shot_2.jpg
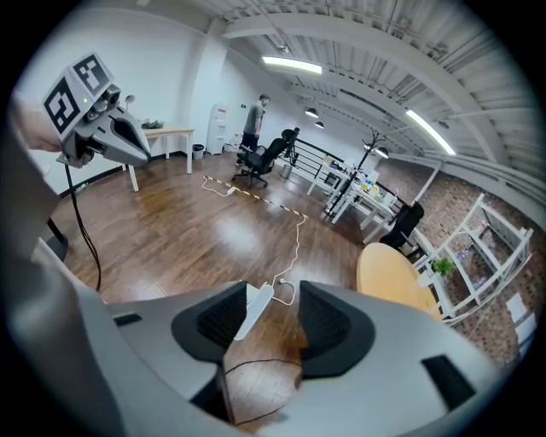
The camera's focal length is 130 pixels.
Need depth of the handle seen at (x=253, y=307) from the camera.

0.22 m

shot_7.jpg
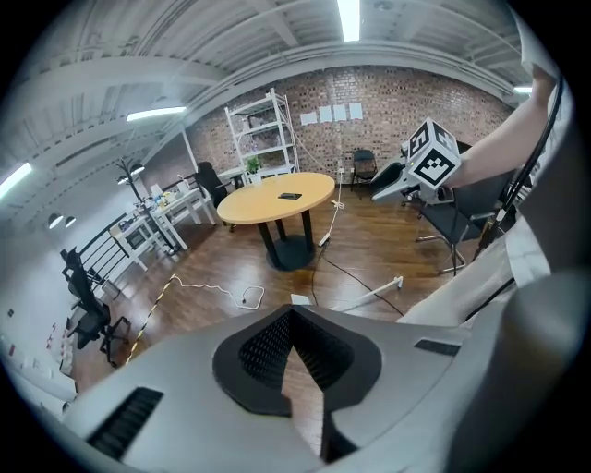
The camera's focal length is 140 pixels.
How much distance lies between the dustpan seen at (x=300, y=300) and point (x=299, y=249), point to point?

0.72 m

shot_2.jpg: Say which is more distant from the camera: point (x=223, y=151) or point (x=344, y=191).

point (x=223, y=151)

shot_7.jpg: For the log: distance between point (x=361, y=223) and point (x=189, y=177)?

4.69 m

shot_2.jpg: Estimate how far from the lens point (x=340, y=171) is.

2.45 m

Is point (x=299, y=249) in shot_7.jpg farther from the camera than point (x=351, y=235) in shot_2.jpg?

no

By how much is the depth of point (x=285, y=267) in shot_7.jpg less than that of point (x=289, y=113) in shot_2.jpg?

3.49 m

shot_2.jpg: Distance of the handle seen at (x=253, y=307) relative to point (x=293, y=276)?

1.07 m

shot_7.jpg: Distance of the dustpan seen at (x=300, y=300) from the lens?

0.90 m

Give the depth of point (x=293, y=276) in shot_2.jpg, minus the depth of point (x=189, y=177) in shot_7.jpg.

-2.35 m

